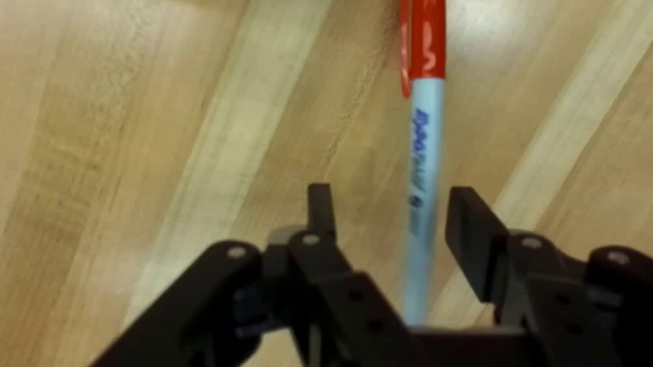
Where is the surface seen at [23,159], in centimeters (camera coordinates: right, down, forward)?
(-10.8, -0.8, 16.6)

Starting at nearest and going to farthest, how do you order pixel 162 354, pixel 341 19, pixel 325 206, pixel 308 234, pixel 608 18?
pixel 162 354 < pixel 308 234 < pixel 325 206 < pixel 341 19 < pixel 608 18

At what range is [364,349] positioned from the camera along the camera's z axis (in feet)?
0.267

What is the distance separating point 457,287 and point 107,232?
15.7cm

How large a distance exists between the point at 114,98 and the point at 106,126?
11mm

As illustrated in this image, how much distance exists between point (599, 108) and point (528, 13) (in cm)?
5.7

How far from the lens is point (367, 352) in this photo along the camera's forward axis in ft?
0.264

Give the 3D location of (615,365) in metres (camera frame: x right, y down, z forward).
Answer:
(0.046, 0.029, 0.080)

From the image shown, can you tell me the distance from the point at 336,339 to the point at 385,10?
4.97 inches

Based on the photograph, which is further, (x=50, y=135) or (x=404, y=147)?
(x=404, y=147)

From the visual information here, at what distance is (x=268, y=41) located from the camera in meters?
0.168

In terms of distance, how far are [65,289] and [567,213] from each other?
221 millimetres

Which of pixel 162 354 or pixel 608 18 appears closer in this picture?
pixel 162 354

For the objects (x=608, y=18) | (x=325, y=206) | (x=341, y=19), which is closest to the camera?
(x=325, y=206)

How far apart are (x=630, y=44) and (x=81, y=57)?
8.38 inches

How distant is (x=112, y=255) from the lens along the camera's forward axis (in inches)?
7.37

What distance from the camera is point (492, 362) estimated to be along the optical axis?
0.089 m

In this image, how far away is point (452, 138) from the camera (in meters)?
0.200

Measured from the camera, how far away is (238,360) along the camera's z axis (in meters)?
0.116

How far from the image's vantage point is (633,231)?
0.241 m

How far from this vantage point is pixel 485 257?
0.477ft

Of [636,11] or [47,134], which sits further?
[636,11]

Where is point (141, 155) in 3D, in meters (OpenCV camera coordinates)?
(-0.068, -0.011, 0.174)
